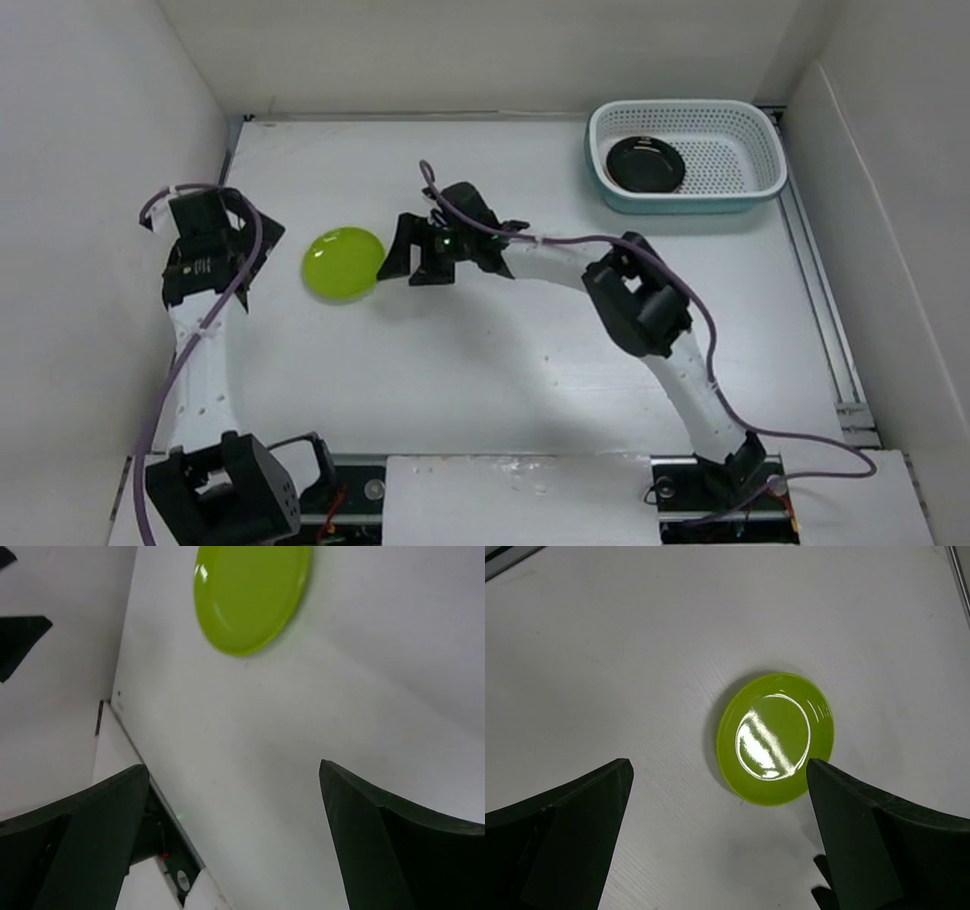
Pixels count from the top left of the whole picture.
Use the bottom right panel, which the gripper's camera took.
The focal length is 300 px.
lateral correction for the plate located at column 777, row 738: Right
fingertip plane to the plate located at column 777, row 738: 12.6 centimeters
